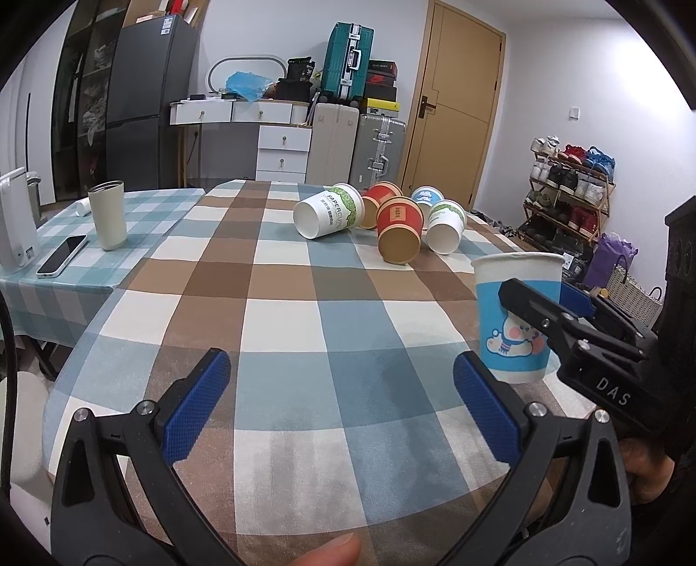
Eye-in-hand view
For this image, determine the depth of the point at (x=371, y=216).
413 mm
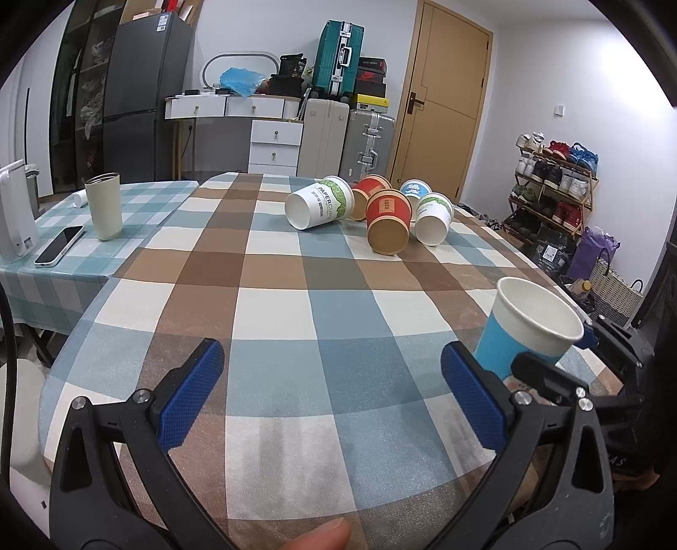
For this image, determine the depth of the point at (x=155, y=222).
492 mm
